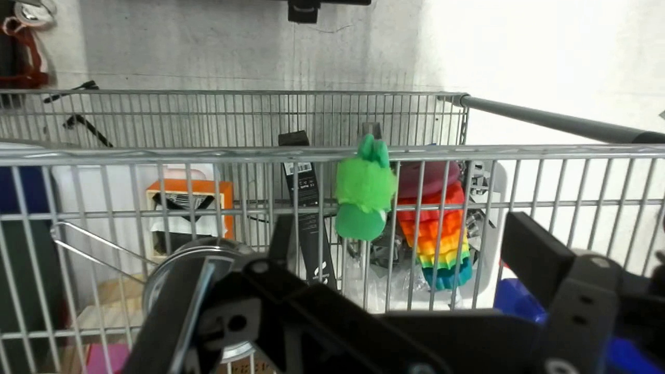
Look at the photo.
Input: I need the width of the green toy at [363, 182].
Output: ~4.8 cm
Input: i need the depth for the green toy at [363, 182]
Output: ~29.7 cm
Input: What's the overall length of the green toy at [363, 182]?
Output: ~9.2 cm
